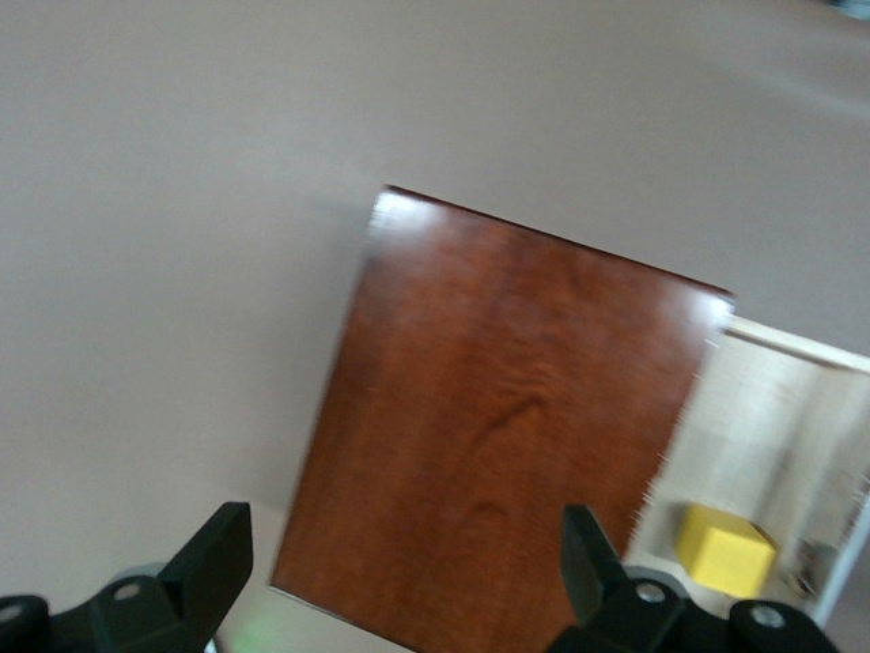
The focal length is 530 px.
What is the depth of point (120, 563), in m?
0.718
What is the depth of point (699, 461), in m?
0.455
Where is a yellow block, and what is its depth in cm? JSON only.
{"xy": [723, 551], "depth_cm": 41.7}
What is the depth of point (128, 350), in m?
0.687
